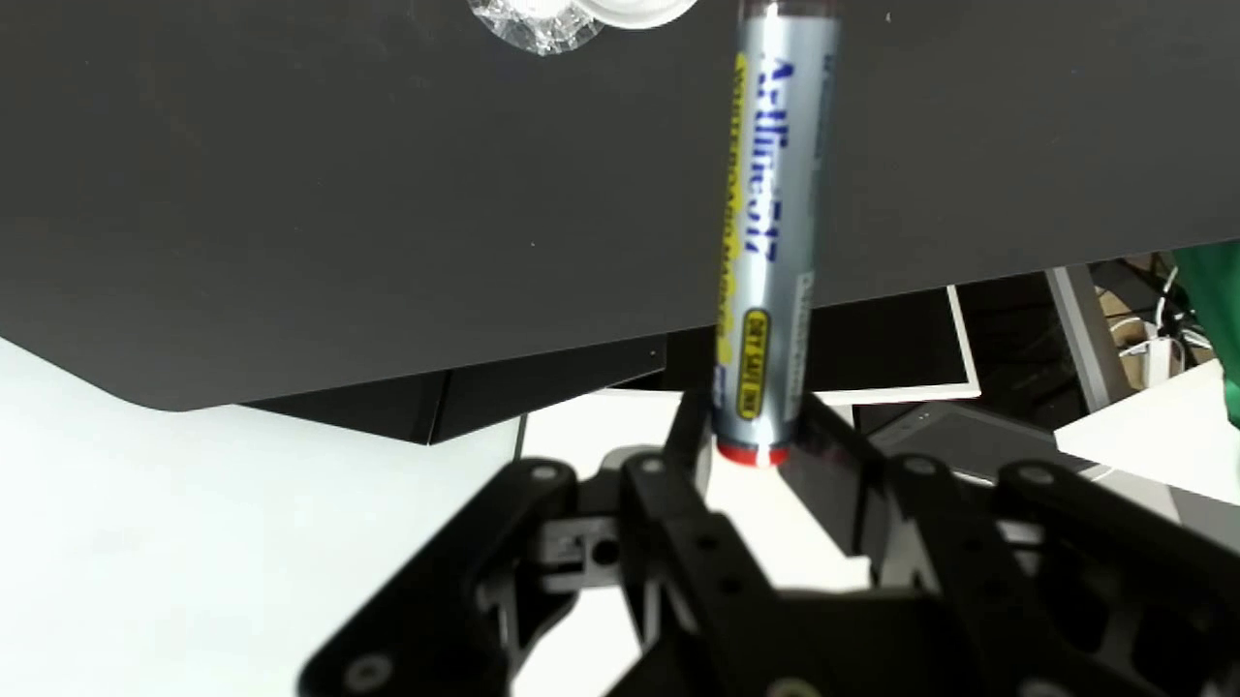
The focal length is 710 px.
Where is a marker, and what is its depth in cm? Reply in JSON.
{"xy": [777, 301], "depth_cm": 14.2}
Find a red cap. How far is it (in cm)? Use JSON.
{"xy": [772, 461], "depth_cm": 15.7}
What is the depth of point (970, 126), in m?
0.39
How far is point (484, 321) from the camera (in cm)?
58.8
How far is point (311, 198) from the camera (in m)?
0.48
